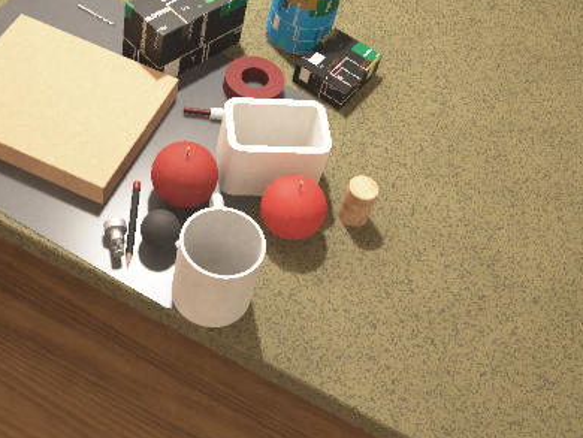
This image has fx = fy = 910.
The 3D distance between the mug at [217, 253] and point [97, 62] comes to 270 mm.
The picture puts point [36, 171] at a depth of 911 mm.
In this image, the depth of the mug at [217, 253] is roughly 887 mm.
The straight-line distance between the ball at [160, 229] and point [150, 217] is 17 mm.
